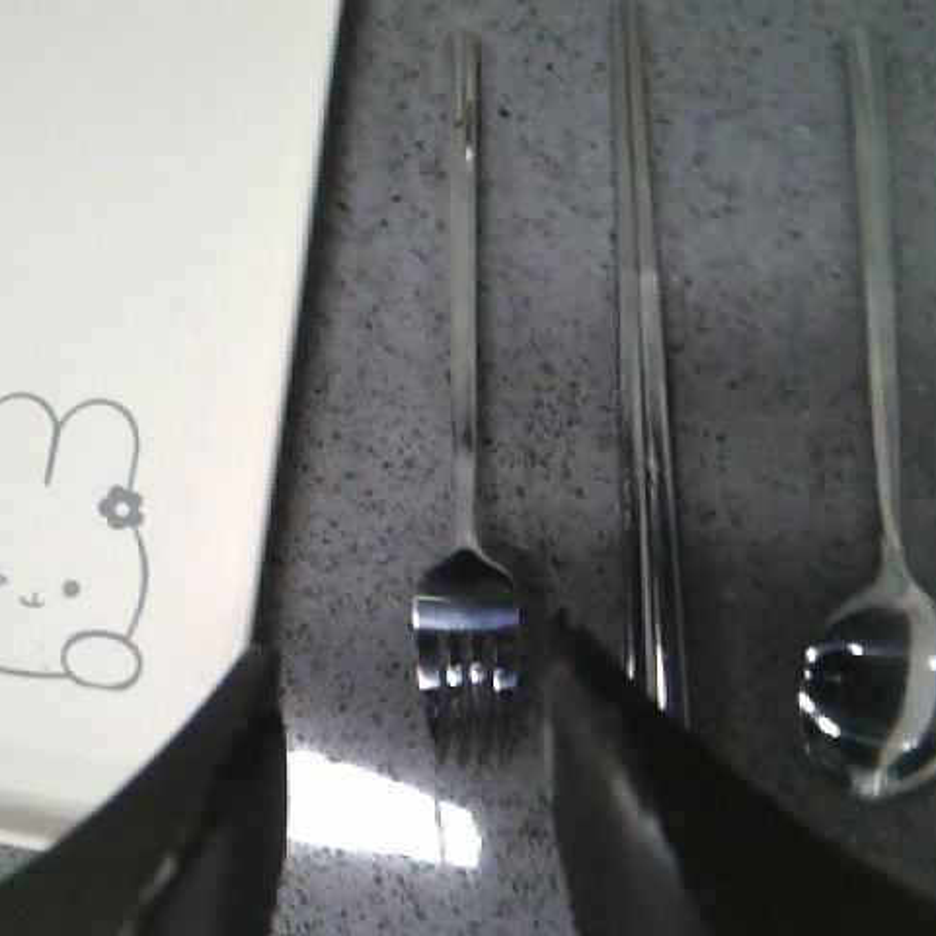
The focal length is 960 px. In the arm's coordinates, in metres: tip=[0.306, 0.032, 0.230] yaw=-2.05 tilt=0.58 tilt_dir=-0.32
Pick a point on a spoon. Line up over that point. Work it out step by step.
Spoon: pixel (886, 701)
Where the gripper would land: (469, 683)
Offset right in the picture ≈ 0.091 m
Offset up in the picture ≈ -0.004 m
Picture right, in the arm's axes = (cos(yaw), sin(yaw)) = (cos(-2.05), sin(-2.05)) = (-0.461, -0.887)
Picture up, in the arm's axes = (-sin(yaw), cos(yaw)) = (0.887, -0.461)
Move = offset right × picture right + offset up × picture up = 0.091 × (-0.461, -0.887) + (-0.004) × (0.887, -0.461) = (-0.045, -0.079) m
Target = tip + move = (0.306, 0.032) + (-0.045, -0.079) = (0.261, -0.047) m
Length of the move = √((-0.045)² + (-0.079)²) = 0.091 m
Already lined up (within 0.02 m)? 0.091 ≥ 0.02, so no
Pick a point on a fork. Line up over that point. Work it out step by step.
Fork: pixel (467, 609)
Where the gripper would land: (469, 683)
Offset right in the picture ≈ 0.000 m
Offset up in the picture ≈ 0.017 m
Picture right, in the arm's axes = (cos(yaw), sin(yaw)) = (cos(-2.05), sin(-2.05)) = (-0.461, -0.887)
Picture up, in the arm's axes = (-sin(yaw), cos(yaw)) = (0.887, -0.461)
Move = offset right × picture right + offset up × picture up = 0.000 × (-0.461, -0.887) + 0.017 × (0.887, -0.461) = (0.015, -0.008) m
Target = tip + move = (0.306, 0.032) + (0.015, -0.008) = (0.321, 0.024) m
Length of the move = √(0.015² + (-0.008)²) = 0.017 m
Already lined up (within 0.02 m)? 0.017 < 0.02, so yes
